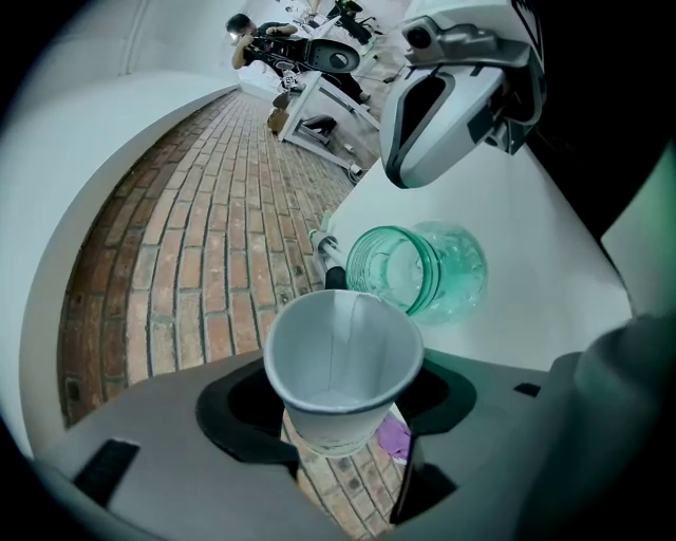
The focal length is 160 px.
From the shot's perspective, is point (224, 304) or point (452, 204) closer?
point (452, 204)

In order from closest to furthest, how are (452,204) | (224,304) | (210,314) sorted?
(452,204) < (210,314) < (224,304)

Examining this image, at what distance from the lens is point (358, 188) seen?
0.425 metres

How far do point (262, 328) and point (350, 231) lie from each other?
0.338m

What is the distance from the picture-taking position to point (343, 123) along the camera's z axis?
1.589 meters

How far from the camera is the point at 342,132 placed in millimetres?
1595

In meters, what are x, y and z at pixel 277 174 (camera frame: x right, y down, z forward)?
(-0.314, -0.492, 0.729)

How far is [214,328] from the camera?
0.275 m

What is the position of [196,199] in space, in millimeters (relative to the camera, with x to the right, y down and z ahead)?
(-455, -228, 391)

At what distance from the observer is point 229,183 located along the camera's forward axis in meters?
0.511

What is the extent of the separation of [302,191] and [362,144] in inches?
45.47

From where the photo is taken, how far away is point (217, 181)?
47.7 cm

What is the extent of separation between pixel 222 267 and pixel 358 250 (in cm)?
38.4

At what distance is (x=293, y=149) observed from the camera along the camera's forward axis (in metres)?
1.066

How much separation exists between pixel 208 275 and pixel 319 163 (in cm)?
127.7

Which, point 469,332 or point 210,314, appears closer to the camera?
point 469,332

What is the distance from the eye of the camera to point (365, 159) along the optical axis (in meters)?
1.355

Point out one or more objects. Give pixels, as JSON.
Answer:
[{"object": "jar", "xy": [417, 269]}, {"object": "cup", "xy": [343, 371]}]
